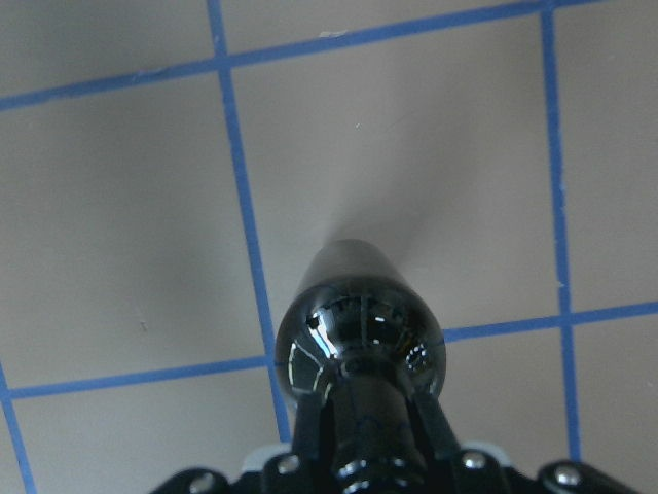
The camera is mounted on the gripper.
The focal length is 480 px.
> Which is more close to camera, the spot at pixel (252, 336) or the spot at pixel (326, 310)? Tell me briefly.
It looks like the spot at pixel (326, 310) is nearer.
> Is the spot at pixel (595, 150) more remote from the camera than the spot at pixel (361, 385)?
Yes.
> Give me the direct distance from the spot at pixel (26, 416) to the spot at pixel (252, 336). Tell me briefly.
Roughly 21.9cm.
> Is the spot at pixel (635, 408) more than 20cm from where the picture was taken?
Yes.
> what depth is the spot at pixel (192, 342) at
Tell me briefly.
Approximately 39.8cm.
> Estimate, in the real 3D scene, the distance from the spot at pixel (361, 385) to the spot at pixel (326, 310). Tell me briefly.
Roughly 4.4cm in a straight line.
